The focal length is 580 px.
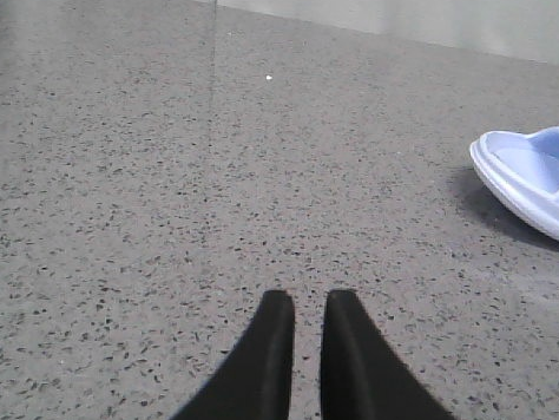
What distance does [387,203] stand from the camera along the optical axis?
30.2 centimetres

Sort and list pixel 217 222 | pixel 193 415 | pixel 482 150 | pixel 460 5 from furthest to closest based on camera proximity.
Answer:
pixel 460 5 → pixel 482 150 → pixel 217 222 → pixel 193 415

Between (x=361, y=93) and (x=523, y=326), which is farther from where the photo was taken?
(x=361, y=93)

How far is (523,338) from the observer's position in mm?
228

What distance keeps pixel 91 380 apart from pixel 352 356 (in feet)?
0.414

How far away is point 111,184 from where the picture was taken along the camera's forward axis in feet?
0.936

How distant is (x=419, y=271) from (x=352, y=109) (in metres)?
0.184

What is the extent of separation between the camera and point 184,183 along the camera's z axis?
295 mm

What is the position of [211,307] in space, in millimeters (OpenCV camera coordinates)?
(-25, 36, 222)

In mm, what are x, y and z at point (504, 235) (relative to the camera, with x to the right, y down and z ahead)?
(113, 13, 289)

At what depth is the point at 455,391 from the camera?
0.202m

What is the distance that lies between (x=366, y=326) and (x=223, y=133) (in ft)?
0.865

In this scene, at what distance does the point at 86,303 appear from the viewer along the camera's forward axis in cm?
21.6

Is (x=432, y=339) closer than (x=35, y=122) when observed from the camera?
Yes

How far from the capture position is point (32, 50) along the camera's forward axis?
42.6 centimetres

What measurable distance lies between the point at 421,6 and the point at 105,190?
16.97 inches

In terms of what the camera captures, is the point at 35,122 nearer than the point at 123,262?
No

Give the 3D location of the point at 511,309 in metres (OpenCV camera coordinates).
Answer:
(0.096, 0.041, 0.241)

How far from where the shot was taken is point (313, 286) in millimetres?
239

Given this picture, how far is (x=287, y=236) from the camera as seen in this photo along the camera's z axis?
0.873 feet

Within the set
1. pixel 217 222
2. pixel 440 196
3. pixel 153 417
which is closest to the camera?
pixel 153 417

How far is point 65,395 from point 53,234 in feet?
0.275

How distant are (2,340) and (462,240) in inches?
7.82
